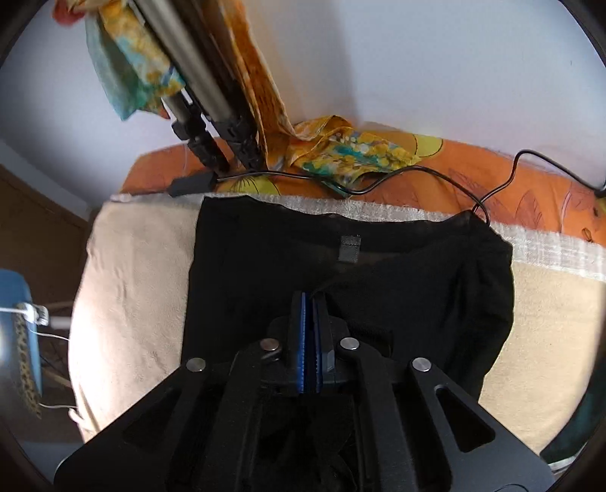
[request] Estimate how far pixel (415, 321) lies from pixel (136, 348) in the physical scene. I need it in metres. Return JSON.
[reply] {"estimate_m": 0.240}
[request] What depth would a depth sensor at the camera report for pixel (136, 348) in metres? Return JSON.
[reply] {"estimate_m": 0.165}
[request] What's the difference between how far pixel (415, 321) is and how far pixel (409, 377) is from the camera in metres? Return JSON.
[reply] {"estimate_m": 0.067}
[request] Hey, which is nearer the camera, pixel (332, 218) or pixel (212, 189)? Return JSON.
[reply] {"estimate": "pixel (332, 218)"}
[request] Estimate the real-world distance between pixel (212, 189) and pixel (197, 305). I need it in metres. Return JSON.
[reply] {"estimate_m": 0.118}
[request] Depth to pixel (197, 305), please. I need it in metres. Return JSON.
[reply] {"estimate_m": 0.168}
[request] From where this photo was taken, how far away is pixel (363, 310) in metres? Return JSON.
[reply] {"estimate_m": 0.134}
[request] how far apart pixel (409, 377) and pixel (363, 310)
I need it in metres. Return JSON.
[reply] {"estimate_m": 0.072}
